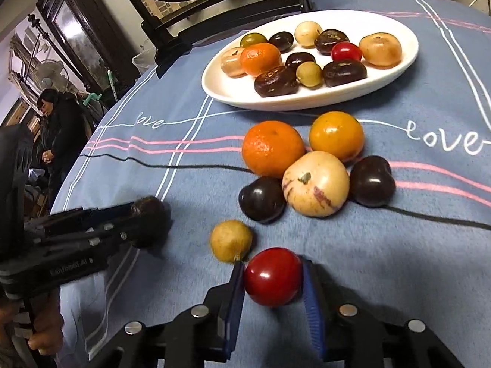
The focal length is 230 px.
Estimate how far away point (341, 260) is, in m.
0.13
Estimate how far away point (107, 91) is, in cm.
120.9
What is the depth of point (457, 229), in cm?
10.6
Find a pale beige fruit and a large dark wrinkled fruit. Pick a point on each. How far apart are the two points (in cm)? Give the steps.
Pale beige fruit: at (316, 184), depth ≈ 12.6 cm
Large dark wrinkled fruit: at (372, 182), depth ≈ 12.2 cm
Offset across the image ≈ 3.3 cm
Depth offset = 12.6 - 12.2 = 0.4 cm
Distance = sqrt(offset across the image^2 + depth offset^2) = sqrt(3.3^2 + 0.4^2) = 3.3 cm
